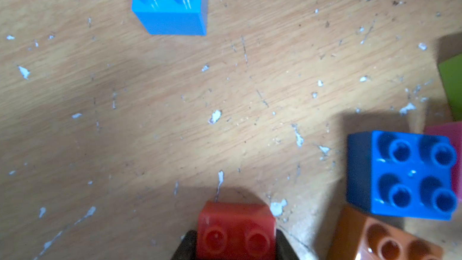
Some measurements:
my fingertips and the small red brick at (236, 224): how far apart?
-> 0.020 m
